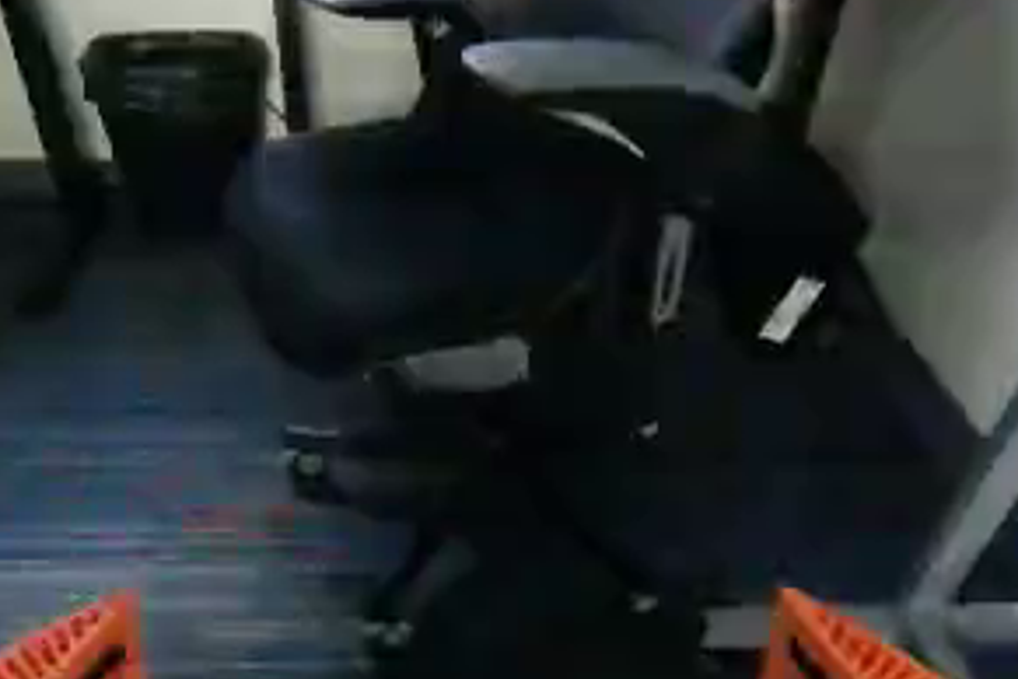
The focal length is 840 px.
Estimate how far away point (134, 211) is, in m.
2.029
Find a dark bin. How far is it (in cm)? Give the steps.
Position in the image: (176, 96)
Edges: (174, 33), (174, 236)
Size in the image = 236 - 33 = 203 px
Physical size ≈ 43.5 cm
Depth = focal length * physical size / size in the image = 840 * 43.5 / 203 = 180.0 cm
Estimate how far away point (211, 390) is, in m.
1.547
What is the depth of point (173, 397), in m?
1.530
